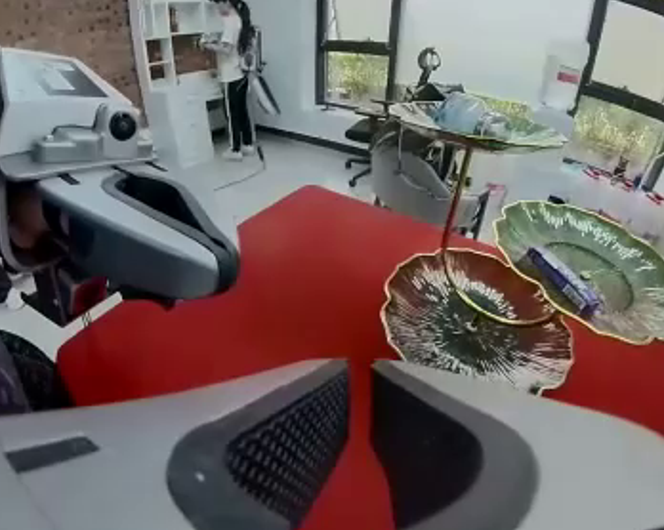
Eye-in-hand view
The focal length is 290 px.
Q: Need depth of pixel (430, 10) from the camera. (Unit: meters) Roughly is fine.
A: around 1.9 m
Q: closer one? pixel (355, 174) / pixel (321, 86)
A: pixel (355, 174)
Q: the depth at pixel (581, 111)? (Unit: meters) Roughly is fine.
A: around 1.7 m
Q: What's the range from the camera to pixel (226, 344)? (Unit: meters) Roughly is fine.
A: around 0.4 m
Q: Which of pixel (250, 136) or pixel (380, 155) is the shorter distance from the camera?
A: pixel (380, 155)
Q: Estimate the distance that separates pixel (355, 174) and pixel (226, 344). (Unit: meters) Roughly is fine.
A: around 2.5 m
